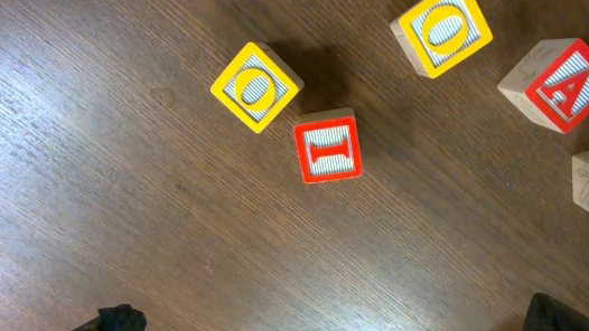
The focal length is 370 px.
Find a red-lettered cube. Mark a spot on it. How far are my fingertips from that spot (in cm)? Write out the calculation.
Where the fingertips would meet: pixel (319, 324), depth ≈ 9.5 cm
Red-lettered cube: pixel (326, 129), depth ≈ 17.1 cm
Forward = object depth - fingertip depth = 17.1 - 9.5 = 7.6 cm
Right of the fingertips ≈ 0.2 cm
Down from the fingertips ≈ -6.5 cm
Distance = √(forward² + right² + down²) = √(7.6² + 0.2² + (-6.5)²) = 10.0 cm
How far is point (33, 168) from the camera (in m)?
0.220
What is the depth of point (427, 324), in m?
0.247
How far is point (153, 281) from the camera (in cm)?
24.6
